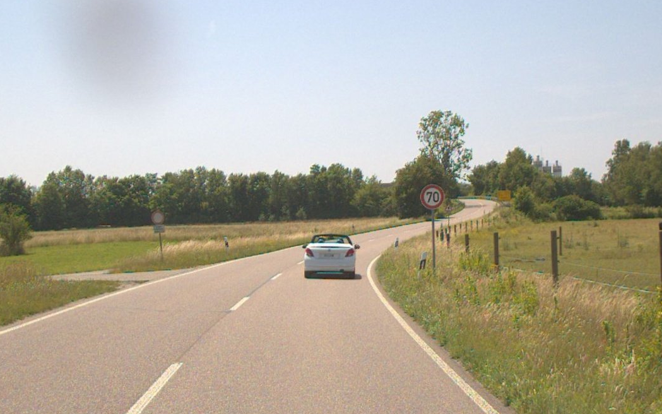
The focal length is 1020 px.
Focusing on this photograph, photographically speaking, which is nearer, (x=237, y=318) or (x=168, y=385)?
(x=168, y=385)

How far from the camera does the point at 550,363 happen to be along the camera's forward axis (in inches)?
424

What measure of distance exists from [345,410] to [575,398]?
199 centimetres

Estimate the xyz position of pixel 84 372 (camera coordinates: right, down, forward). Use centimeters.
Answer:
(-277, 177, 1131)

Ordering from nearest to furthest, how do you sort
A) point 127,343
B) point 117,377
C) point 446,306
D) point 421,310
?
point 117,377 → point 127,343 → point 446,306 → point 421,310

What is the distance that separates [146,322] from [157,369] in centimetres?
605

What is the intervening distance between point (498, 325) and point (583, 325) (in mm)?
1213

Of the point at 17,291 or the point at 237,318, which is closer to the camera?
the point at 237,318

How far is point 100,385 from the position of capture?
10.4m

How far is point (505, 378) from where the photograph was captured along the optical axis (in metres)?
10.4

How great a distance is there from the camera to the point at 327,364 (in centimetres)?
1209

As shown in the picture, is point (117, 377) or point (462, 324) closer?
point (117, 377)

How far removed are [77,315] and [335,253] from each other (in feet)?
47.2

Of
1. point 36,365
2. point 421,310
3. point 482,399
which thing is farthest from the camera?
point 421,310

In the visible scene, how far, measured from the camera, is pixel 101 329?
1624cm

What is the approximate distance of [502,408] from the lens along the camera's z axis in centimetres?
930

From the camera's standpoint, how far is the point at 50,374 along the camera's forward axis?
11097 millimetres

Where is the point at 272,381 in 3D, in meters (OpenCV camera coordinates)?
(-0.62, 1.78, 10.85)

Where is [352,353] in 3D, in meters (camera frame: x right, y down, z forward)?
(0.28, 1.82, 13.29)

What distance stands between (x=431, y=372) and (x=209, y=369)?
2.54 meters

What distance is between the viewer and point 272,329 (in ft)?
53.7

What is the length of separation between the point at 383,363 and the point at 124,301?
1140 cm

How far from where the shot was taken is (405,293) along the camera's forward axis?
22512 millimetres
